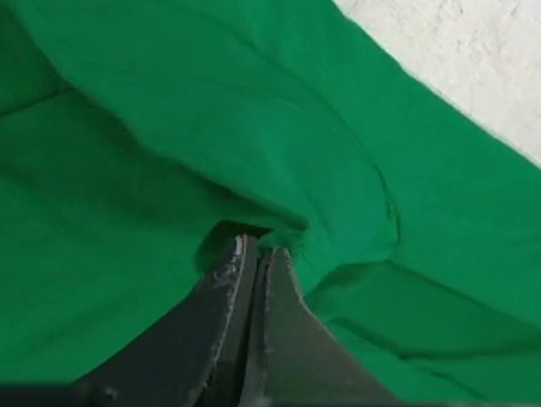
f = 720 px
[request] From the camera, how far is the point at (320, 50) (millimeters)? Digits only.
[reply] 310
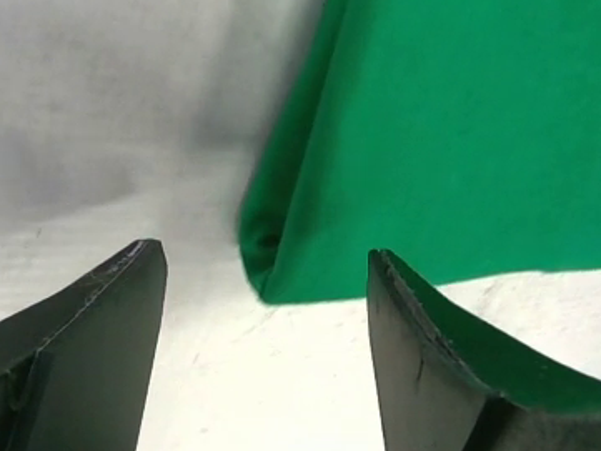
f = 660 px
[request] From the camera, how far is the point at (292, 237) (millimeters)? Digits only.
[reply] 173
